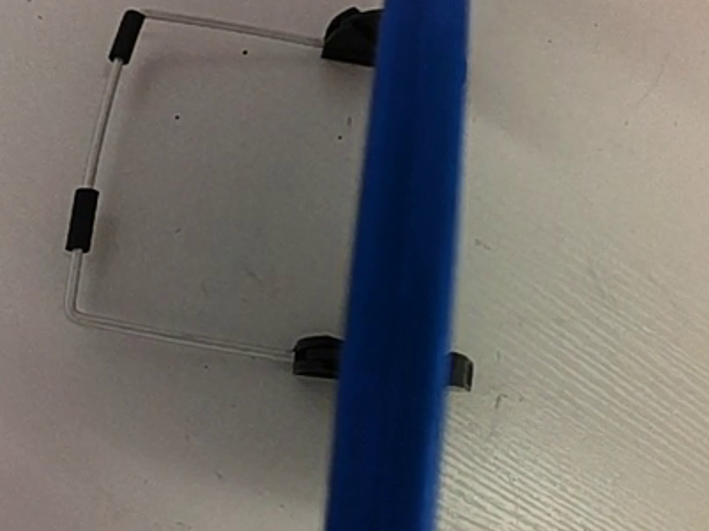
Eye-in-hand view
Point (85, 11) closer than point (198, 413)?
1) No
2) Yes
1)
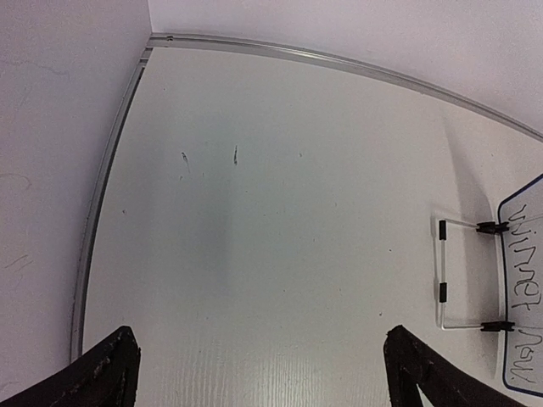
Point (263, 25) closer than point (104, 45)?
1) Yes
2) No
2)
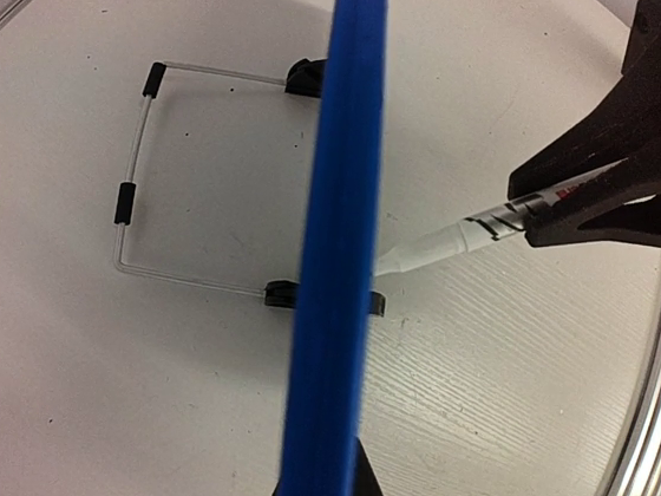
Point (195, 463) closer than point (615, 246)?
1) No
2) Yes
2)
